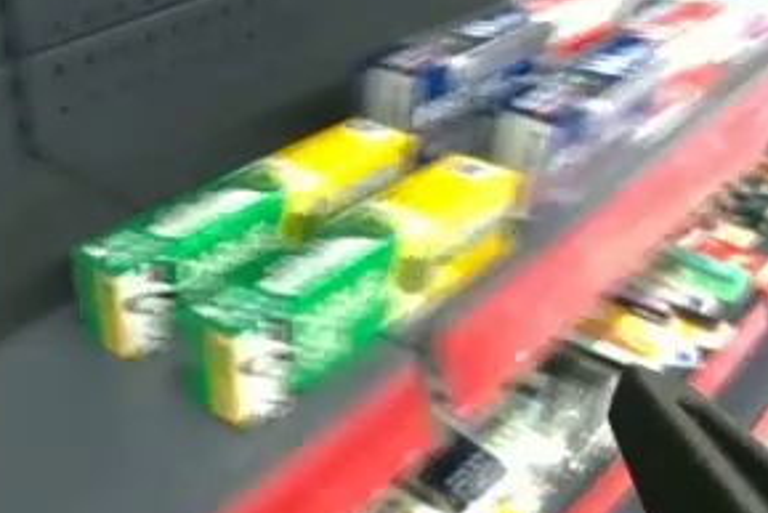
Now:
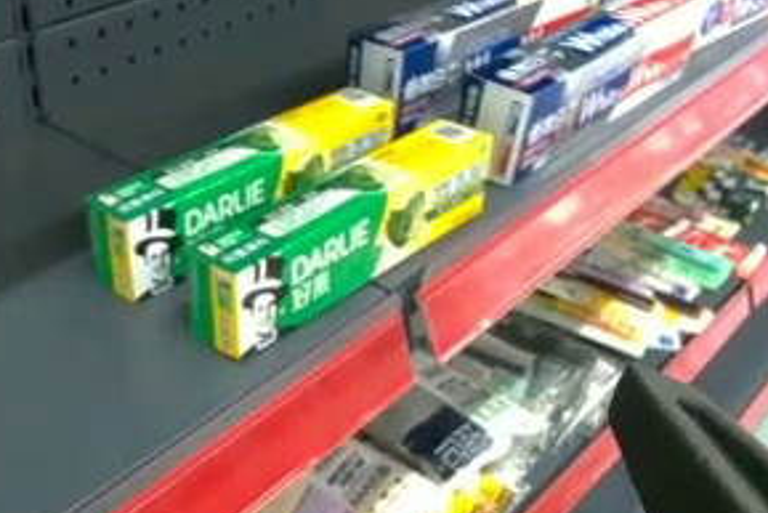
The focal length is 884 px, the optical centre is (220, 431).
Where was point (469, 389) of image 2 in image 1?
[481, 416]
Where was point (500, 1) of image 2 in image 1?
[515, 20]
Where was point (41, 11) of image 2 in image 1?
[27, 39]
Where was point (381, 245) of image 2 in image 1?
[392, 295]
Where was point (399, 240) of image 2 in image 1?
[412, 288]
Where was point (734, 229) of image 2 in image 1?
[749, 238]
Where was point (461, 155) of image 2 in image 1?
[477, 196]
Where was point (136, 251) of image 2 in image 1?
[127, 307]
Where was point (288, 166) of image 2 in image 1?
[290, 207]
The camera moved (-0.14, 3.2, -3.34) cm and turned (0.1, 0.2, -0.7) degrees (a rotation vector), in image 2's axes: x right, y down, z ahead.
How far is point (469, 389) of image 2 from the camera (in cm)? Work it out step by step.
Same point in image 1: (481, 416)
Lens distortion: small
Corrected for the turn = (481, 416) rotated by (-0.1, -0.2, 0.7) degrees = (478, 421)
Shift in y = 421 − 389 = 32 px
Pixels from centre = 421 − 431 = -10 px
Depth = (focal length × move down − pixels from centre × move ahead) ÷ shift = (884 × 3.2 − (-10) × (-3.34)) ÷ 32 = (2828.8 − 33.4) ÷ 32 = 2795.4 ÷ 32 = 87.4 cm
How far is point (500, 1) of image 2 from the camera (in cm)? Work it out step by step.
Same point in image 1: (515, 20)
Lens distortion: small
Corrected for the turn = (515, 20) rotated by (-0.1, -0.2, 0.7) degrees = (516, 26)
Shift in y = 26 − 1 = 25 px
Pixels from centre = 26 − 431 = -405 px
Depth = (focal length × move down − pixels from centre × move ahead) ÷ shift = (884 × 3.2 − (-405) × (-3.34)) ÷ 25 = (2828.8 − 1352.7) ÷ 25 = 1476.1 ÷ 25 = 59.0 cm
